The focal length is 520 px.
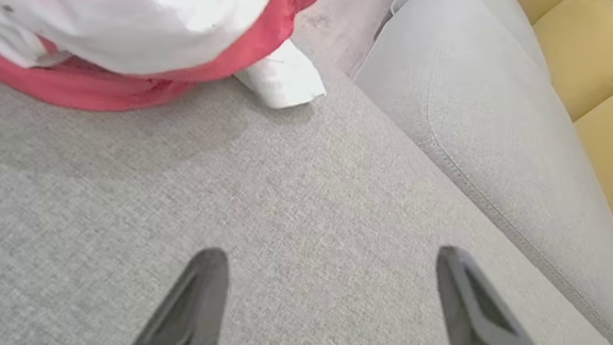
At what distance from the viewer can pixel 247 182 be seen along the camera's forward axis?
0.240m

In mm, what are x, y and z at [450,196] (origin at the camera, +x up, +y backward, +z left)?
(-19, -406, -114)

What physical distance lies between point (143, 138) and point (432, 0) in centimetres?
120.0

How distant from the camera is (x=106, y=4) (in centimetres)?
17.2

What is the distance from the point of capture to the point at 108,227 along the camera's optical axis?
180 mm

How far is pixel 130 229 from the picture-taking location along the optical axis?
0.185 m

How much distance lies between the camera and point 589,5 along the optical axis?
88.95 inches

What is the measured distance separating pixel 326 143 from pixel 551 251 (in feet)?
1.511

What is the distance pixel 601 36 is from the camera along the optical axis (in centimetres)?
189.2

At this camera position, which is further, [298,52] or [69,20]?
[298,52]

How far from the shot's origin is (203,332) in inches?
3.44

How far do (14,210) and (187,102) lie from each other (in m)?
0.103

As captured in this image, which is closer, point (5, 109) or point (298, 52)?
point (5, 109)

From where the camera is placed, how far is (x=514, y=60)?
1146mm

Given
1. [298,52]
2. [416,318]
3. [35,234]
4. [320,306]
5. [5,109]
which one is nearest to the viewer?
[35,234]

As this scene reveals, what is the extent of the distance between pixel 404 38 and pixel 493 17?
1.839 feet

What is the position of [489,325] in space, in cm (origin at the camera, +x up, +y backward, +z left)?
(-2.5, -8.1, -3.0)

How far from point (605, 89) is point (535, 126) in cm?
93.2

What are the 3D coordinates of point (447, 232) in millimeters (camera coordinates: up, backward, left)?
(-41, -349, -97)

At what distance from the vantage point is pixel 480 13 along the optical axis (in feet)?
4.355

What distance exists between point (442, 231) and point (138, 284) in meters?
0.225

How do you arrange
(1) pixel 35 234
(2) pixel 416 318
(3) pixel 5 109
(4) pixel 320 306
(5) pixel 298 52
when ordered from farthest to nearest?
(5) pixel 298 52, (2) pixel 416 318, (4) pixel 320 306, (3) pixel 5 109, (1) pixel 35 234

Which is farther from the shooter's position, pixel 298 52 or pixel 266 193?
pixel 298 52
